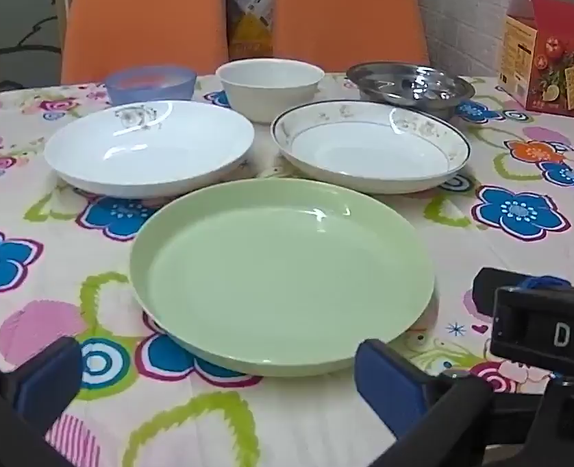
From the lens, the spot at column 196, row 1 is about 0.976 metres away.
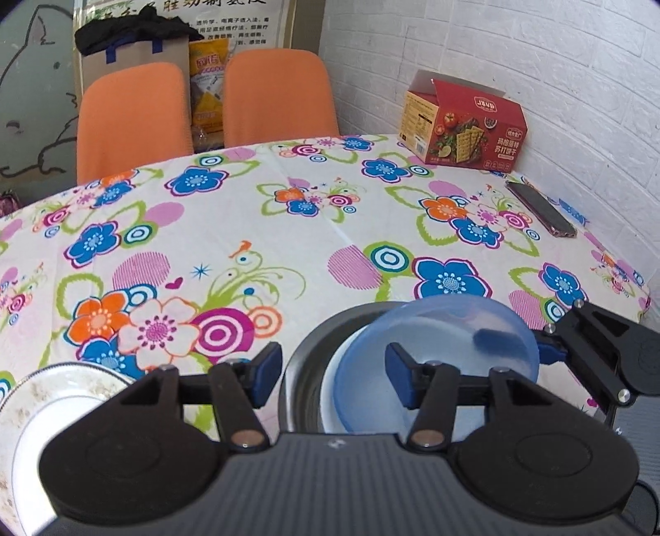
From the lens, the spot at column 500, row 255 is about 0.336 metres away.
